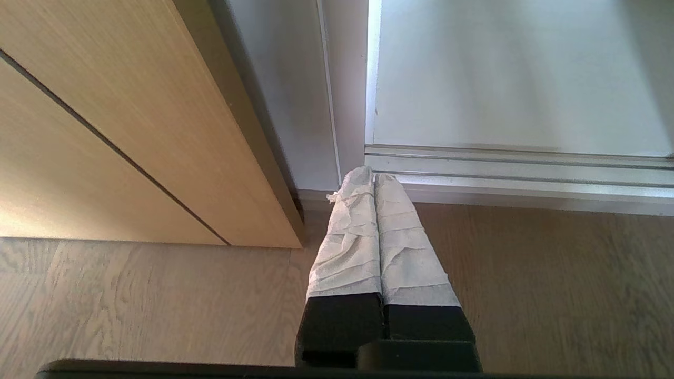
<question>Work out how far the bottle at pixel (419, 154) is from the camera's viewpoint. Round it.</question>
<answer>I can't answer that: there isn't a bottle in the photo.</answer>
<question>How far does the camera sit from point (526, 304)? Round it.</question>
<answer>70 centimeters from the camera.</answer>
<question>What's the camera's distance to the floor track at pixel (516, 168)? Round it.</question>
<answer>I'd estimate 75 centimeters.</answer>
